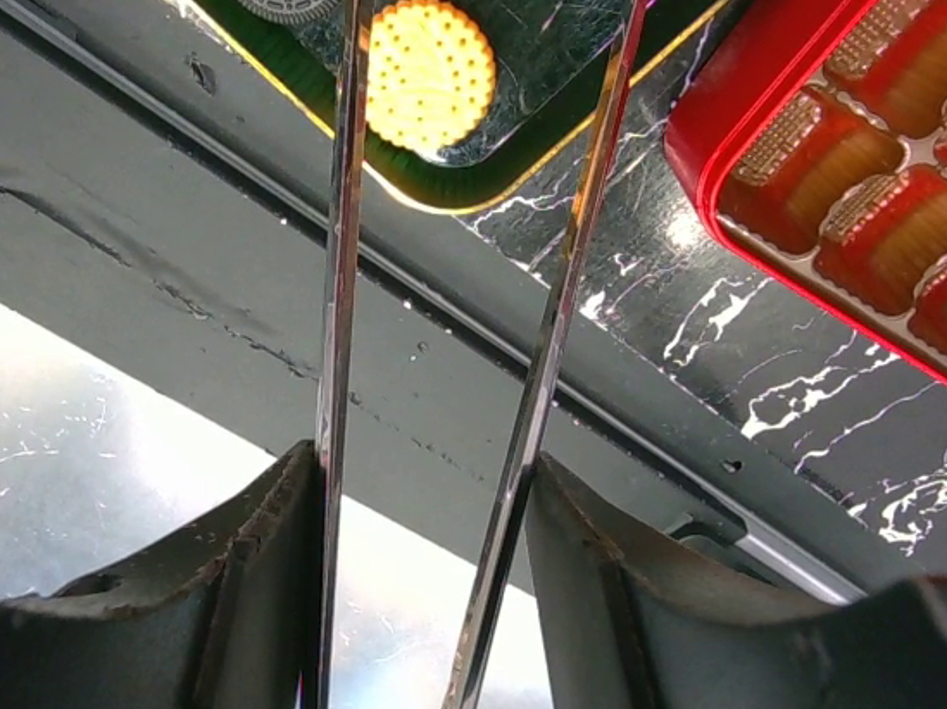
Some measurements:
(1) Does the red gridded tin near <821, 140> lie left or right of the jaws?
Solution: Right
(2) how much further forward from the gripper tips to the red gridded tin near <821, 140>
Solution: 12.5 cm
